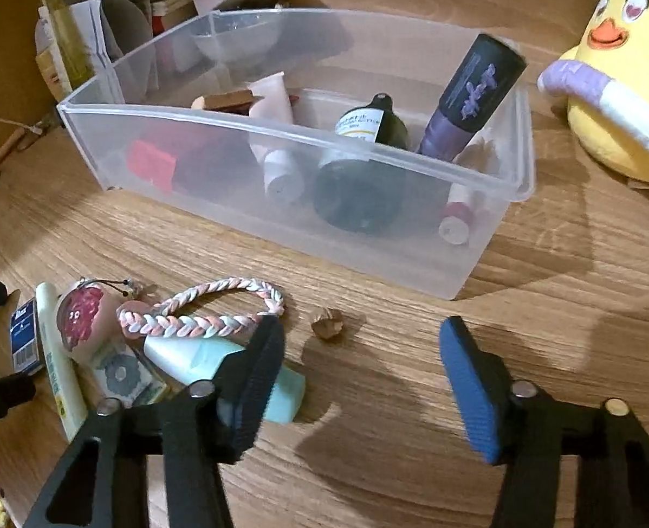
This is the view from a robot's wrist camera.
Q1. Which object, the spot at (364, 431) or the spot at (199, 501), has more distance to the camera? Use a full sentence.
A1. Given the spot at (364, 431) and the spot at (199, 501), the farther one from the lens is the spot at (364, 431).

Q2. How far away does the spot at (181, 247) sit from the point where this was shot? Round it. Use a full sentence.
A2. Seen from the camera, the spot at (181, 247) lies at a depth of 7 inches.

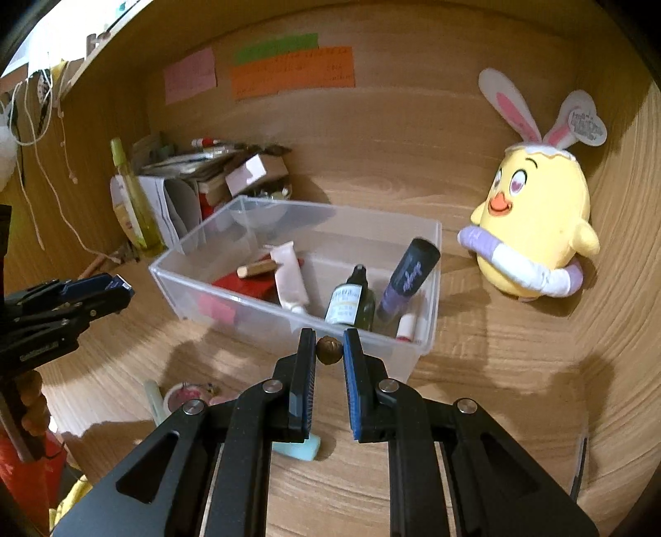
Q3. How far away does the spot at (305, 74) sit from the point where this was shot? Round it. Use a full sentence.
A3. Seen from the camera, the spot at (305, 74) lies at a depth of 11 inches.

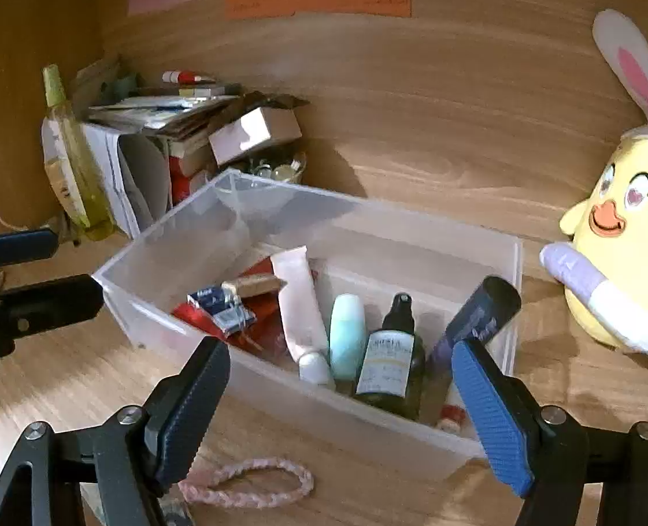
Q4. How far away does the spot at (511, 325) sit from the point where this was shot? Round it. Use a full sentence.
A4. Seen from the camera, the spot at (511, 325) lies at a depth of 7 inches.

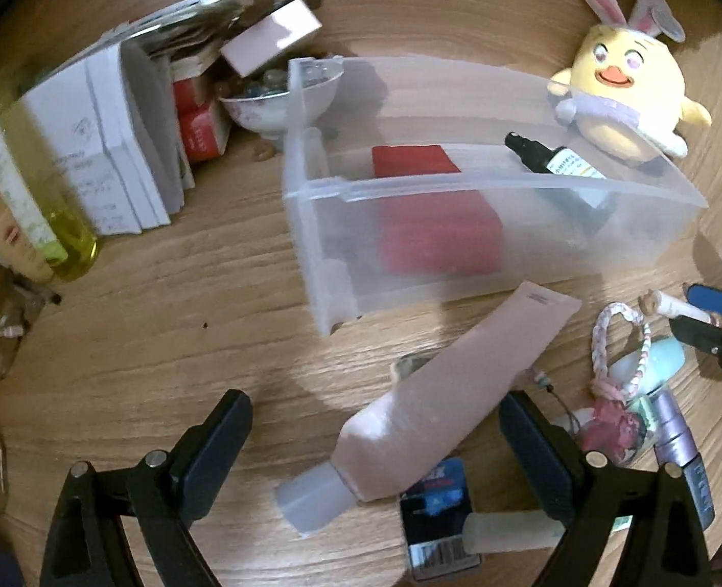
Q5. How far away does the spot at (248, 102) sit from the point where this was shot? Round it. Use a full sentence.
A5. Seen from the camera, the spot at (248, 102) lies at a depth of 7 inches.

